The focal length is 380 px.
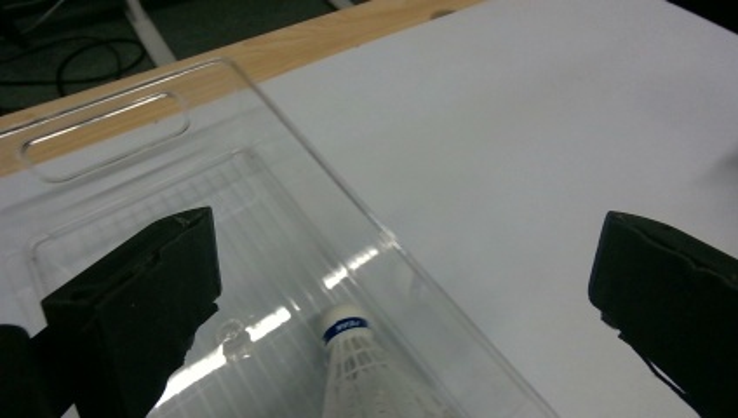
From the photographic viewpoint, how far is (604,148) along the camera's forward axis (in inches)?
12.53

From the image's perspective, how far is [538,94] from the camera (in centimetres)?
35.3

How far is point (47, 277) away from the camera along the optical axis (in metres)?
0.220

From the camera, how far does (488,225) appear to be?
0.867 feet

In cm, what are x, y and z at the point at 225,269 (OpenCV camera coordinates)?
(-8.8, 3.7, 23.2)

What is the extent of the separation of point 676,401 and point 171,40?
167.2 centimetres

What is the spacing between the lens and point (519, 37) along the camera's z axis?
40.7 cm

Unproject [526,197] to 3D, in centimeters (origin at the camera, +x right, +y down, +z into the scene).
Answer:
(11.7, -0.9, 28.1)

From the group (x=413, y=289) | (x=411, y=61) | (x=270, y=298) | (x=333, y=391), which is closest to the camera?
(x=413, y=289)

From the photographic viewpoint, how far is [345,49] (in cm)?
40.4

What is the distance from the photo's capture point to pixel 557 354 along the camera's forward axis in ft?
0.711

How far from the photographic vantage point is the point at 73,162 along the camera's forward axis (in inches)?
10.60

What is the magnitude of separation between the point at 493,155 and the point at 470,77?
3.95 inches

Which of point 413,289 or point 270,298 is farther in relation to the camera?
point 270,298

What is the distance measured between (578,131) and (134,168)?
35.8 cm

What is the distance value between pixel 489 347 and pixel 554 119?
265 millimetres

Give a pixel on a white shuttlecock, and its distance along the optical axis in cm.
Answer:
(355, 370), 19.4 cm

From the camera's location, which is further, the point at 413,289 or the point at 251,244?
the point at 251,244
